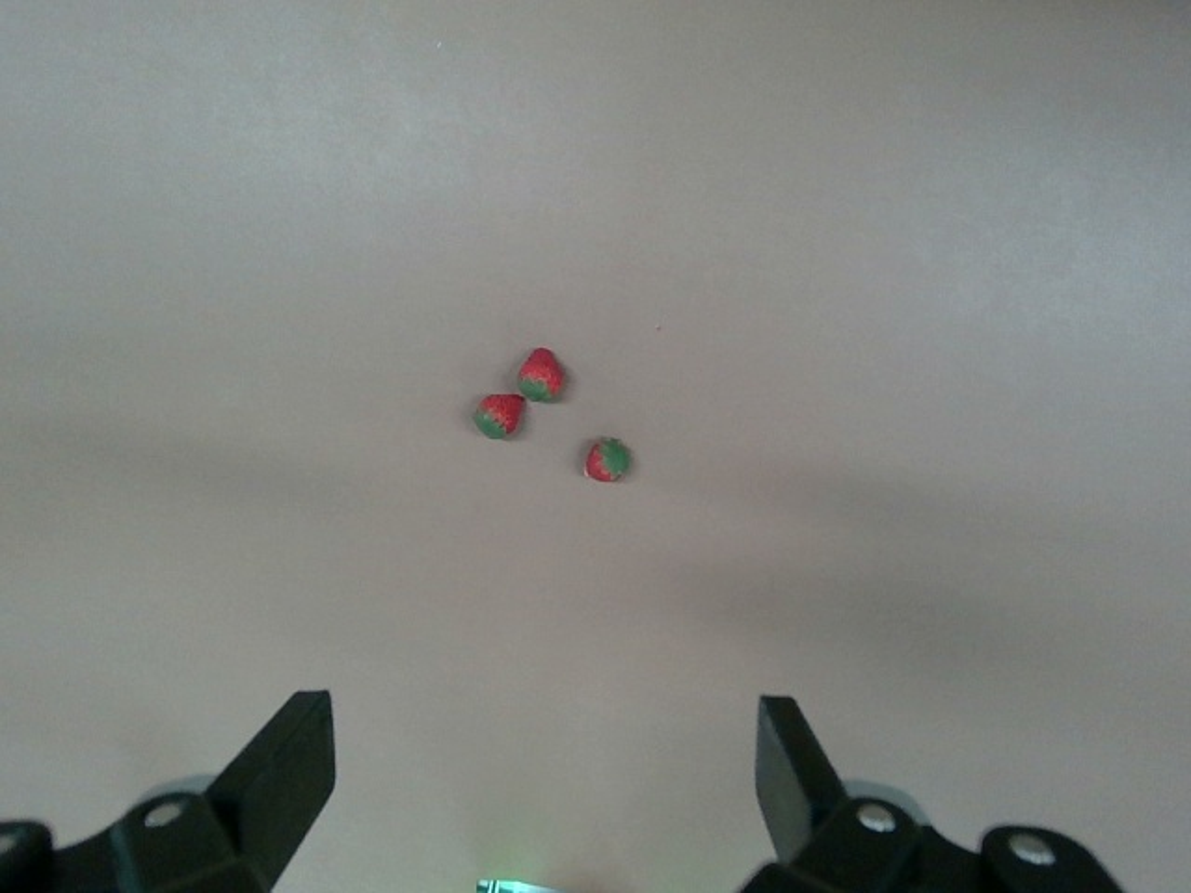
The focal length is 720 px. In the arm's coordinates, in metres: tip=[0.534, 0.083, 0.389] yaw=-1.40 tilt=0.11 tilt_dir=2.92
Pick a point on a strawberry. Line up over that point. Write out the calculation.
Strawberry: pixel (497, 413)
Going straight down, the gripper lands at: (602, 416)
Error right in the picture ≈ -0.075 m
Error up in the picture ≈ 0.006 m
Picture right, in the arm's axes = (cos(yaw), sin(yaw)) = (cos(-1.40), sin(-1.40)) = (0.170, -0.985)
Picture up, in the arm's axes = (-sin(yaw), cos(yaw)) = (0.985, 0.170)
Move = error right * picture right + error up * picture up = -0.075 * (0.170, -0.985) + 0.006 * (0.985, 0.170) = (-0.007, 0.075) m
Target = tip + move = (0.534, 0.083) + (-0.007, 0.075) = (0.527, 0.158) m
Length of the move = sqrt((-0.007)^2 + 0.075^2) = 0.075 m
Lined up already (within 0.02 m)? 0.075 >= 0.02, so no
